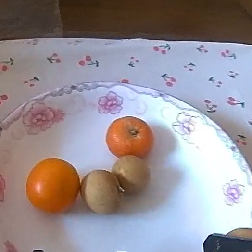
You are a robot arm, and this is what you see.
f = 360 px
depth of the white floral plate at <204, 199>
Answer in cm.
The white floral plate at <204, 199> sits about 25.3 centimeters away.

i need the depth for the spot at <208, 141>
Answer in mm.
It's 271 millimeters away.

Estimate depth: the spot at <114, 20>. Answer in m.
That's 0.891 meters.

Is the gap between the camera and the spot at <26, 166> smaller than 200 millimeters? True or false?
False

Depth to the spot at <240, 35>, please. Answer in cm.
It's roughly 99.2 centimeters from the lens.

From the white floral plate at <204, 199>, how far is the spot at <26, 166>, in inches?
About 5.1 inches, straight-line.

